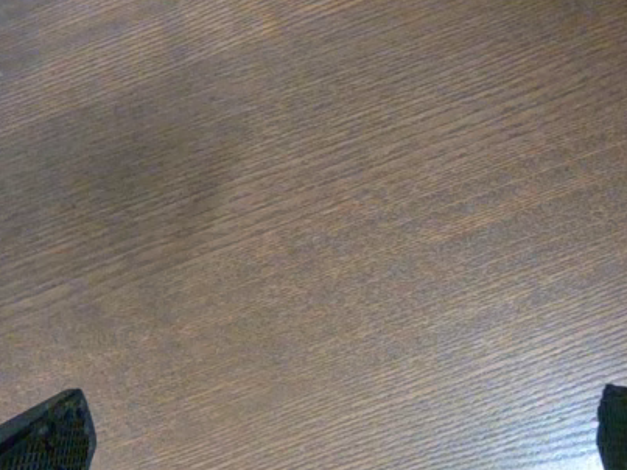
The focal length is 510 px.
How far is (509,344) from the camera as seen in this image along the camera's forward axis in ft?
0.810

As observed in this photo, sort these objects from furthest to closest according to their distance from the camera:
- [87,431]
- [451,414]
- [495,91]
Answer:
[495,91] > [451,414] > [87,431]

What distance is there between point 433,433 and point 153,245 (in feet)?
0.560

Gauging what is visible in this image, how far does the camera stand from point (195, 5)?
0.285m

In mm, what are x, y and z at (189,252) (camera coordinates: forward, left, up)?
(265, 64, -9)

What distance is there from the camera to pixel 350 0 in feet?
0.914

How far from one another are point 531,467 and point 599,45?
8.72 inches

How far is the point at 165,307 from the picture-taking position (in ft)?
0.861

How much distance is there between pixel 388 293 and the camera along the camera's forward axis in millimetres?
255

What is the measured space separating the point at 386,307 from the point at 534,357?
0.077 m

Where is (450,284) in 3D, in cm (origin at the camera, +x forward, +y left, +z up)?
(25.3, -6.9, -2.5)

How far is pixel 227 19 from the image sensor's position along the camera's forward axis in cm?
28.2

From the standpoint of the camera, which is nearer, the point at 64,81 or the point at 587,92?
the point at 587,92

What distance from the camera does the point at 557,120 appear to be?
260 mm

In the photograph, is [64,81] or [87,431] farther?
[64,81]

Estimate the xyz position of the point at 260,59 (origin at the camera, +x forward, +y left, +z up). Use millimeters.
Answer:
(277, 29, 96)

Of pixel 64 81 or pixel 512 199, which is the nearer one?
pixel 512 199

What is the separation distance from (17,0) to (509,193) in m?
0.296

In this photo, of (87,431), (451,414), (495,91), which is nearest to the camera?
(87,431)

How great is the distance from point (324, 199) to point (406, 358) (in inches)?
3.57

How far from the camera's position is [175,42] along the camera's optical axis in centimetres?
28.3

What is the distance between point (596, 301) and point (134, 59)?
276 millimetres

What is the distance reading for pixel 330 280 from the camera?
0.846 ft
